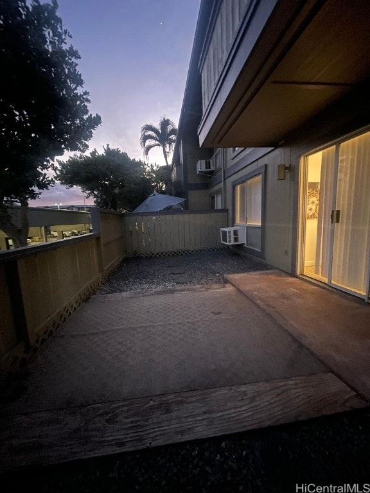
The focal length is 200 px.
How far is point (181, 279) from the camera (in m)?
4.03
